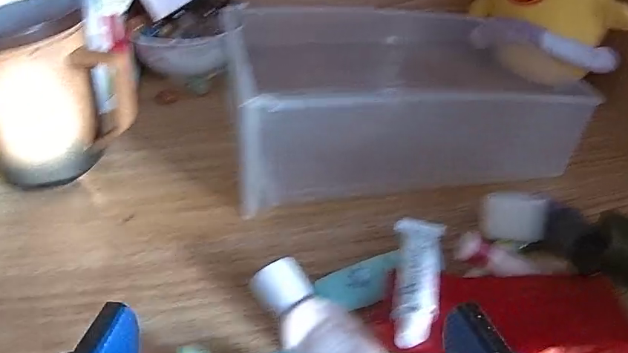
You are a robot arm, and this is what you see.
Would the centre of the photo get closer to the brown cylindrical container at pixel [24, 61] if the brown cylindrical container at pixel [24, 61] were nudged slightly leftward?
no

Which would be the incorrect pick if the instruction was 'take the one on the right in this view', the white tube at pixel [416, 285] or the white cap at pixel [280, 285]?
the white cap

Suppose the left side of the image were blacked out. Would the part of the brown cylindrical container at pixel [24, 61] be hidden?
yes

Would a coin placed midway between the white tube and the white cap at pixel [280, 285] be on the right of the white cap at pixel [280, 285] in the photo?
yes

